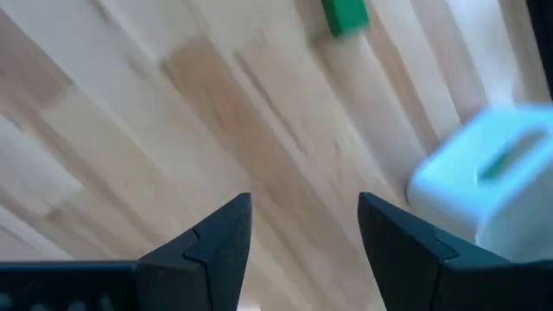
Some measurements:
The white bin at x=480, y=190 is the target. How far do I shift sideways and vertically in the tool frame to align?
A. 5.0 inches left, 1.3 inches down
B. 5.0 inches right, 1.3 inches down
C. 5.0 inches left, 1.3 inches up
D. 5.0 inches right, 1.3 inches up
B
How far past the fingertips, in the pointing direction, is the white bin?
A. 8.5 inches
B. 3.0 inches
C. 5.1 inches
B
